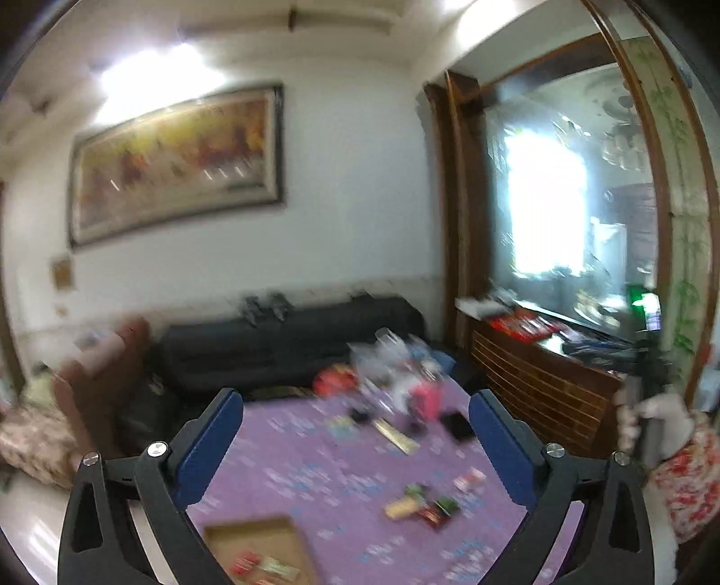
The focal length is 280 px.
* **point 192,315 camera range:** 1.72 metres
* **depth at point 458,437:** 0.69 metres
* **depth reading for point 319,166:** 1.73 metres
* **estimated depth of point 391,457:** 0.66 metres
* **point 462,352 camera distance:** 1.74 metres
